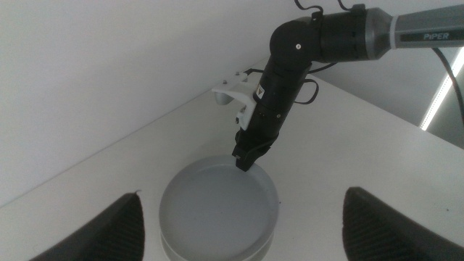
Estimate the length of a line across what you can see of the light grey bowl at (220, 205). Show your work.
Actual size: about 18.7 cm
Opposite edges: (159, 208), (278, 208)
Size in the image = 278 - 159 = 119 px
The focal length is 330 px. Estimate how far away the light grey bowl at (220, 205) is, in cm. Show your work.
Depth = focal length * actual size / size in the image = 330 * 18.7 / 119 = 51.9 cm
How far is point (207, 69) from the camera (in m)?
0.792
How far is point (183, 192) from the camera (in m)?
0.549
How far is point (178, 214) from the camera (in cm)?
52.2
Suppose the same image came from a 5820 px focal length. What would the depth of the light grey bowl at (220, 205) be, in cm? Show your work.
Depth = focal length * actual size / size in the image = 5820 * 18.7 / 119 = 914.6 cm
